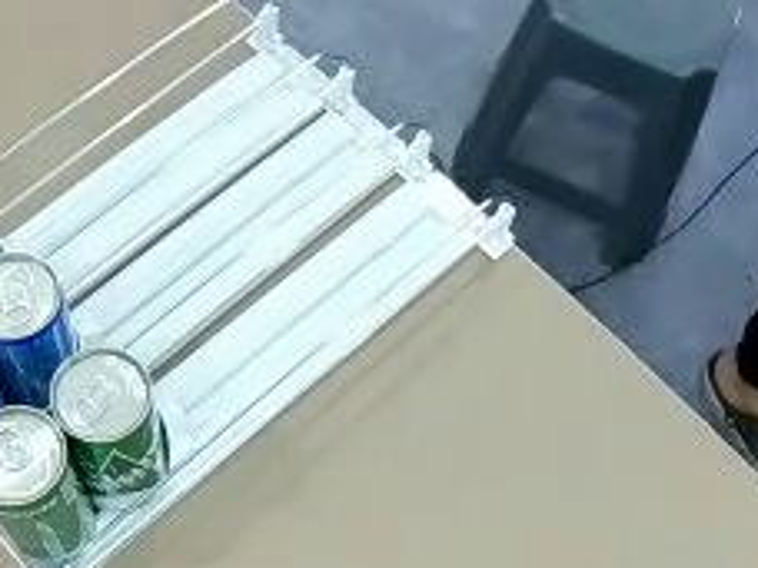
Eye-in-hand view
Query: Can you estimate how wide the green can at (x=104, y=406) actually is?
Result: ~0.045 metres
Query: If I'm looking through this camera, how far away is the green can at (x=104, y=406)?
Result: ~0.591 metres
